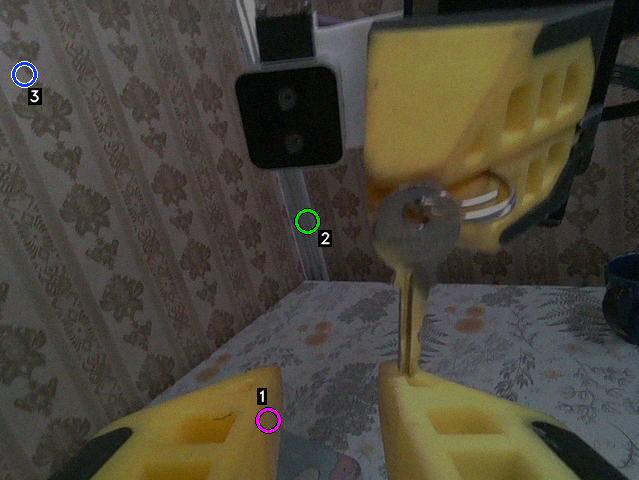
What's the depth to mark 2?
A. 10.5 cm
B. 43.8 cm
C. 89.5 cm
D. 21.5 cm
C
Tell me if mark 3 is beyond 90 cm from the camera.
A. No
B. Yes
A
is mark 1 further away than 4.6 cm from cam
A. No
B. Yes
B
